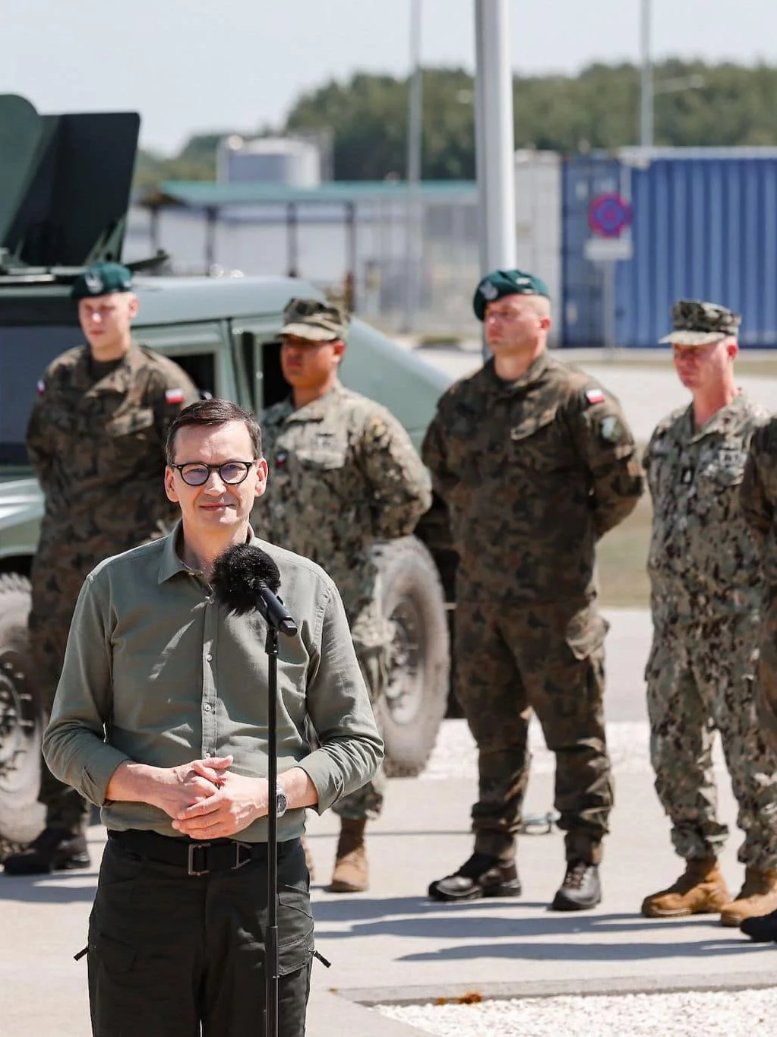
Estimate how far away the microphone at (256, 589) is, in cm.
718.5
